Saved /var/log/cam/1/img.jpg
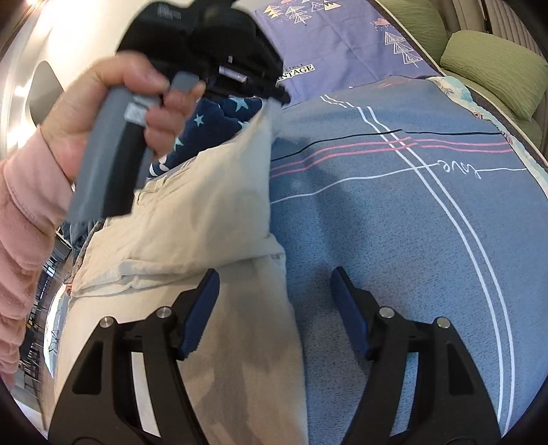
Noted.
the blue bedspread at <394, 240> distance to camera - 0.12 m
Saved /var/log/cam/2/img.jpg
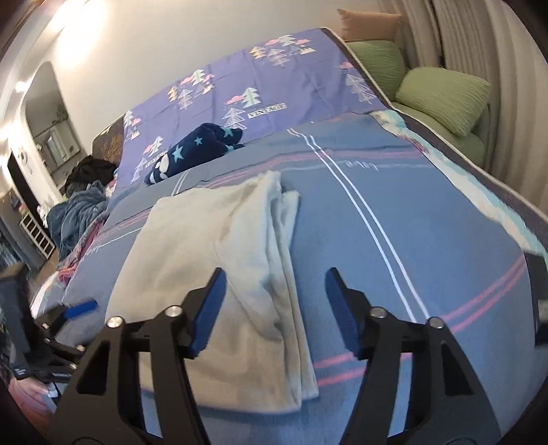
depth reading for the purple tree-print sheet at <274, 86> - 0.89 m
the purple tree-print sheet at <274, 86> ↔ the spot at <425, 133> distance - 0.72 m
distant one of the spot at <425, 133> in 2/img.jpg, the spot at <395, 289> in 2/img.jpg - the spot at <425, 133> in 2/img.jpg
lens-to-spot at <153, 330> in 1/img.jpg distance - 0.06 m
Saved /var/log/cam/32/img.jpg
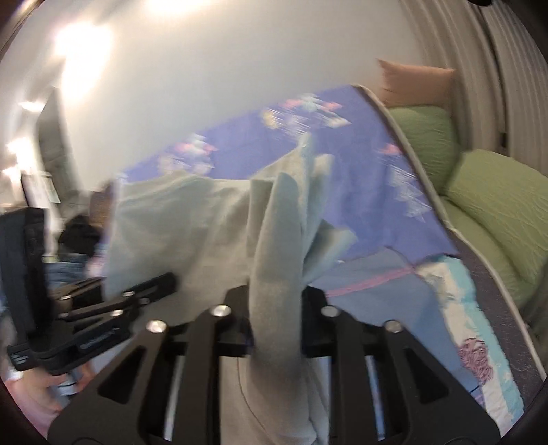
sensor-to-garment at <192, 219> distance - 0.18 m
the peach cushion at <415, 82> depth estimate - 0.62 m
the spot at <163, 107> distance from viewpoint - 0.99 m
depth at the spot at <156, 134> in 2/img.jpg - 1.04 m
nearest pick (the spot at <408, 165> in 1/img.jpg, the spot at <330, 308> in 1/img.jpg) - the spot at <330, 308> in 1/img.jpg
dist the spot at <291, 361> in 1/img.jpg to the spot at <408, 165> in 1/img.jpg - 0.18 m
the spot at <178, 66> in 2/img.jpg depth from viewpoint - 1.05 m
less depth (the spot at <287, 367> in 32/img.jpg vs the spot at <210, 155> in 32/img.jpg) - the spot at <287, 367> in 32/img.jpg
